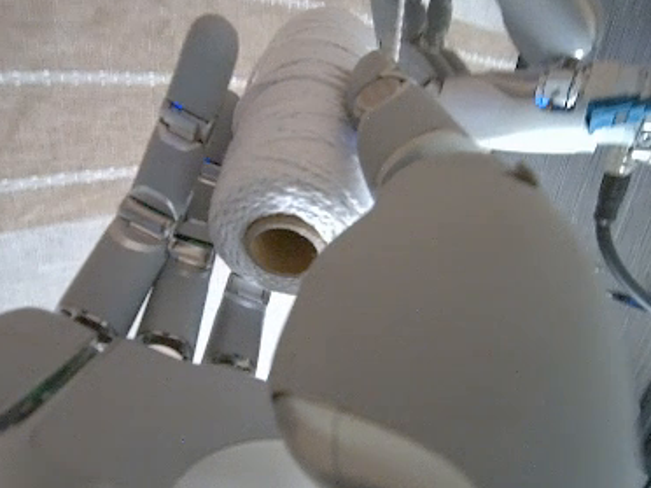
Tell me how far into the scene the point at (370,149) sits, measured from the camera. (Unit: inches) 3.7
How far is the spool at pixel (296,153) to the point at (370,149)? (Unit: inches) 0.8
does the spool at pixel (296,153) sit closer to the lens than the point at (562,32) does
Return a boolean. true
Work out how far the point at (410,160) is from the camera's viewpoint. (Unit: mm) 85
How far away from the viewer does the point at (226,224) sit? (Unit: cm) 11.0
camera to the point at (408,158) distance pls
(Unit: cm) 8.6
